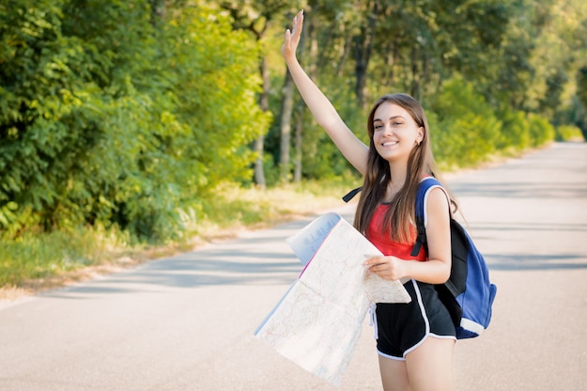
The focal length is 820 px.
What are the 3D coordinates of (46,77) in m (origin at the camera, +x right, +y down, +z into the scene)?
(-3.29, -1.57, 10.89)

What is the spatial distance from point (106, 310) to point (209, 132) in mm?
7514

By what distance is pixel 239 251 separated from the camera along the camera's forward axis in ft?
39.2

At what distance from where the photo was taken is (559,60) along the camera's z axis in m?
76.3

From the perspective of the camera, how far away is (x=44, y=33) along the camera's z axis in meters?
11.3

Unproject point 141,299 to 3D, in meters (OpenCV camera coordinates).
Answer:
(-1.57, 1.07, 8.41)

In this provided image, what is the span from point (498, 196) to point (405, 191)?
19.5 meters

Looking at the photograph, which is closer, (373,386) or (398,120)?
(398,120)

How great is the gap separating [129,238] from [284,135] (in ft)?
34.9

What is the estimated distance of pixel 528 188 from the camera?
1005 inches

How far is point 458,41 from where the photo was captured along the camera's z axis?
32.5 m

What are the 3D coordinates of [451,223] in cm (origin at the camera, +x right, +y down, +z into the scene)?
(63, 11, 325)

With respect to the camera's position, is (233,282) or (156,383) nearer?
(156,383)

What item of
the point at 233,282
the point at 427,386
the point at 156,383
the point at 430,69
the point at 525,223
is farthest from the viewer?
the point at 430,69

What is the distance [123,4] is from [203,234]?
3854 millimetres

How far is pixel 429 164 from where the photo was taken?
3324 mm

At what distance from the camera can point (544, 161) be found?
49.1 m

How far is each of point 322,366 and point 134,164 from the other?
9040mm

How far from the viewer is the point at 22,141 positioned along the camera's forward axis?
416 inches

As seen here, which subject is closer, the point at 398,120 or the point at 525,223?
the point at 398,120

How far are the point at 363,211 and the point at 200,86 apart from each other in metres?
11.3

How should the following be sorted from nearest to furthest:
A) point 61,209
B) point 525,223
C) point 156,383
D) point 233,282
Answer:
1. point 156,383
2. point 233,282
3. point 61,209
4. point 525,223

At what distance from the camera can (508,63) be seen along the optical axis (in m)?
48.0
